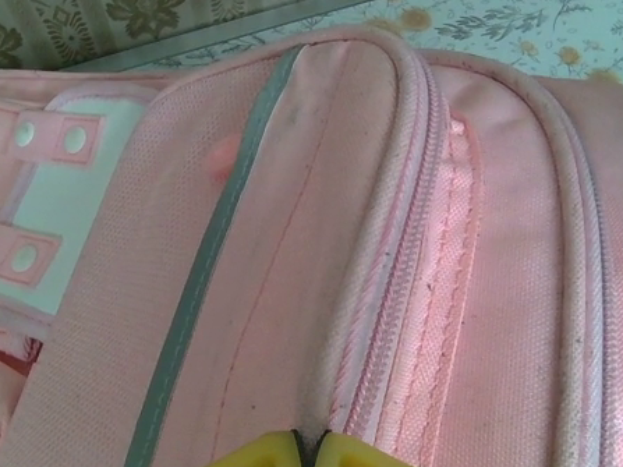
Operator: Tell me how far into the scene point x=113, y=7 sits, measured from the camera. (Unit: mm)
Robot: 456 millimetres
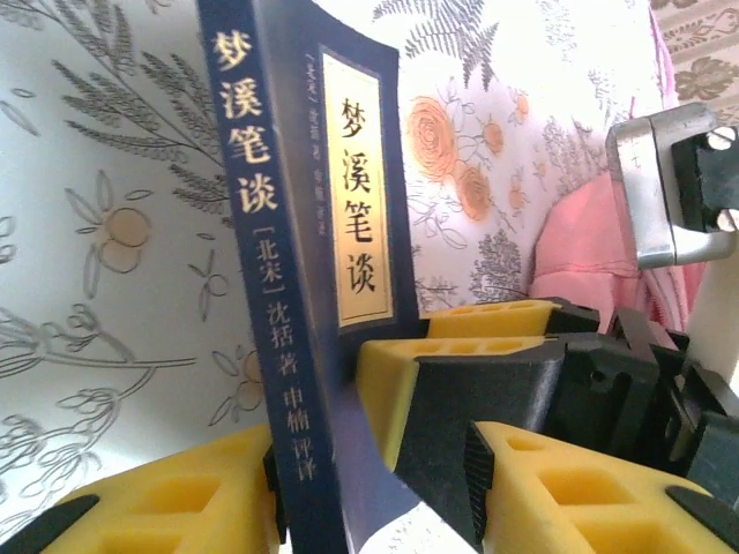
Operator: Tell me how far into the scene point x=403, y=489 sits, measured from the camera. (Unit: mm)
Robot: 169 millimetres
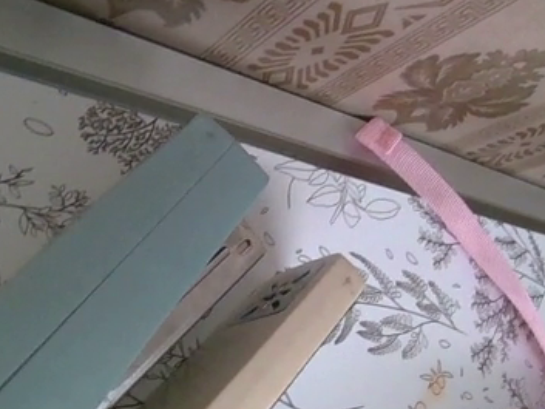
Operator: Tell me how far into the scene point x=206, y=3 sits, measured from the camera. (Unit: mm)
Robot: 194 millimetres
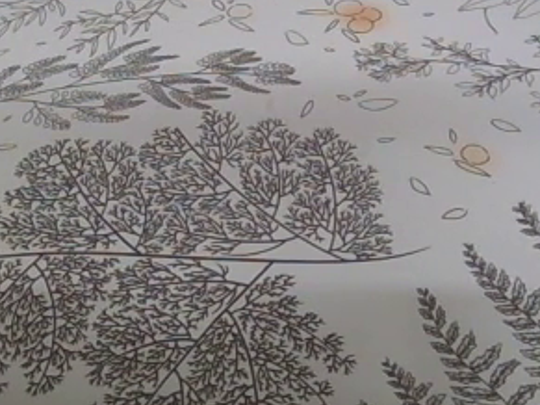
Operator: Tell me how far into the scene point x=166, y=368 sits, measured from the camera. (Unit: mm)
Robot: 172 millimetres
